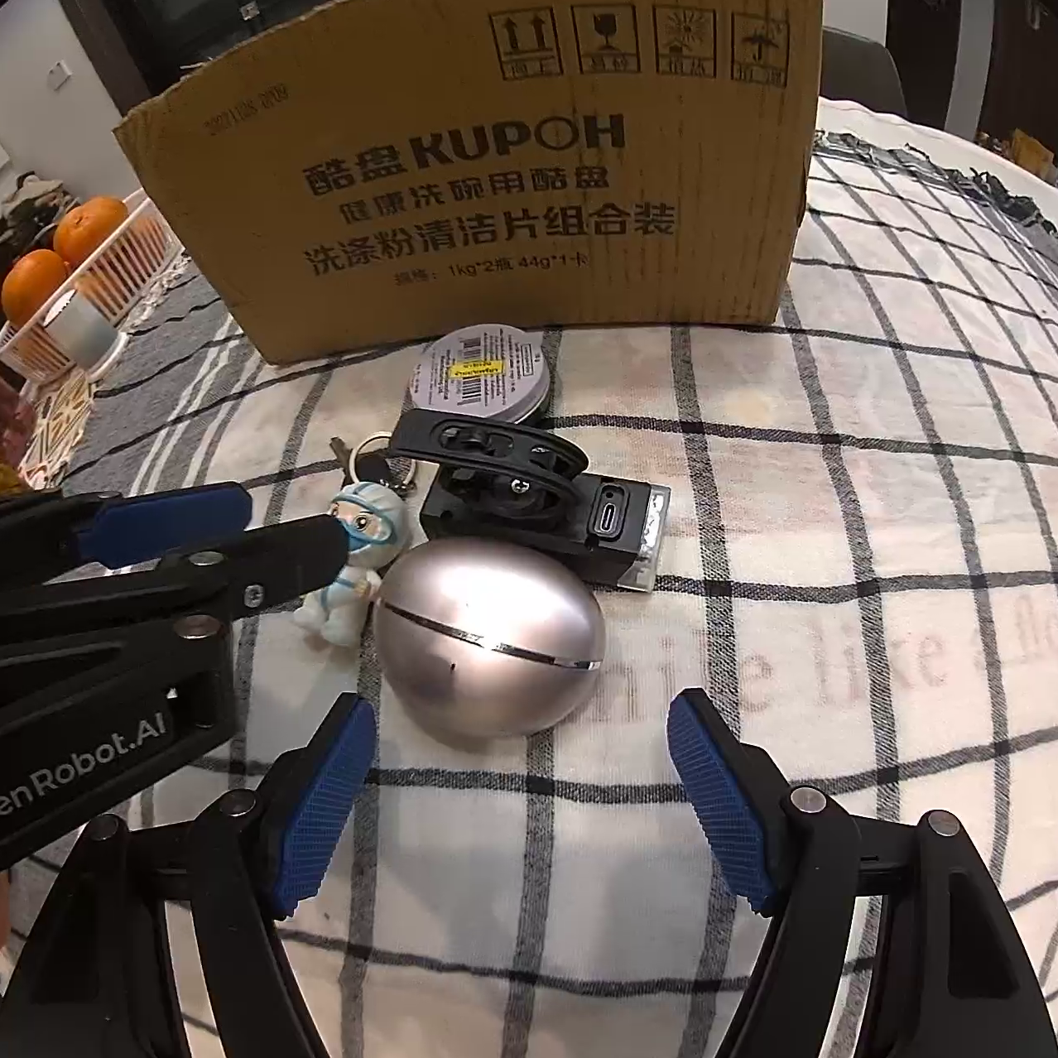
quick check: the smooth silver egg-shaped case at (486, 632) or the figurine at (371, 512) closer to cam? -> the smooth silver egg-shaped case
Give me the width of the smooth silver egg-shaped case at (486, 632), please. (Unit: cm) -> approximately 5.9 centimetres
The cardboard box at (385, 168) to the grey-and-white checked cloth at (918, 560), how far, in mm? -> approximately 215 millimetres
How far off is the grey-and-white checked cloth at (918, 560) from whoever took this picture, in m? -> approximately 0.132 metres
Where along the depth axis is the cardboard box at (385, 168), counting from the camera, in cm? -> approximately 12.1 centimetres
